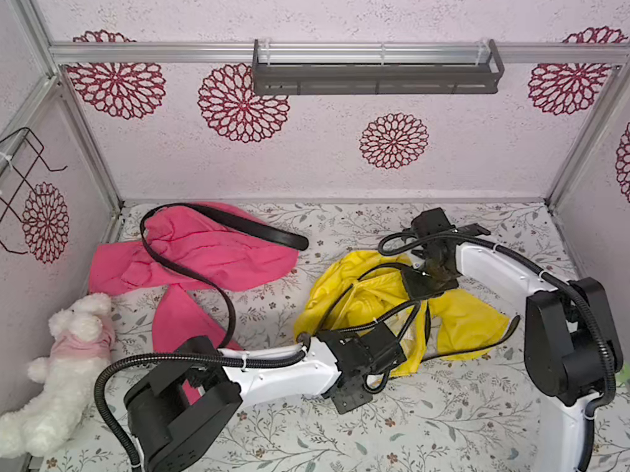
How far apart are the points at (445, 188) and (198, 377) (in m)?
0.931
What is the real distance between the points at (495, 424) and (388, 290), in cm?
32.3
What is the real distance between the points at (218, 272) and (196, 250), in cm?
9.2
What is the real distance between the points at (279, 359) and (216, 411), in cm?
11.9
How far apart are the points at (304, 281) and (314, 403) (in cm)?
28.9
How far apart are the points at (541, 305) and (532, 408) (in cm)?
45.3
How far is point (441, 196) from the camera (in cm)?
127.9
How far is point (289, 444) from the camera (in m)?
0.846
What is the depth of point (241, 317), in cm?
101.5
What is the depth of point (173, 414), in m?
0.490
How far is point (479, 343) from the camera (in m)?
0.949
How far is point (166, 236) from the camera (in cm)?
110.0
